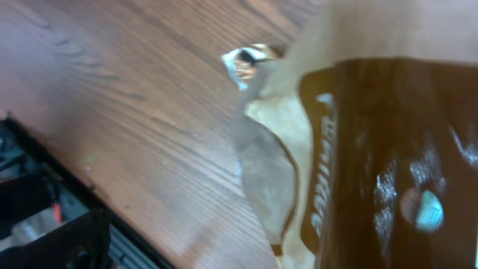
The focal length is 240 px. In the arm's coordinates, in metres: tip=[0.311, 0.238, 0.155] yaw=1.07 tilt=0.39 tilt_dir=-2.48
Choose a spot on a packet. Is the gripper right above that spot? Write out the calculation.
Packet: at (372, 60)
Spot straight below the gripper: (295, 126)
Error right in the image ~ 0.060 m
Error up in the image ~ 0.063 m
Image right, in the arm's axes = (cos(yaw), sin(yaw)) = (cos(1.07), sin(1.07)) = (0.480, 0.877)
Image up, in the arm's axes = (-sin(yaw), cos(yaw)) = (-0.877, 0.480)
Move = error right * image right + error up * image up = 0.060 * (0.480, 0.877) + 0.063 * (-0.877, 0.480) = (-0.026, 0.083) m
New position = tip + move = (0.311, 0.238) + (-0.026, 0.083) = (0.285, 0.321) m
Distance to move = sqrt((-0.026)**2 + 0.083**2) = 0.087 m
Lined up (within 0.02 m)? 0.087 >= 0.02, so no
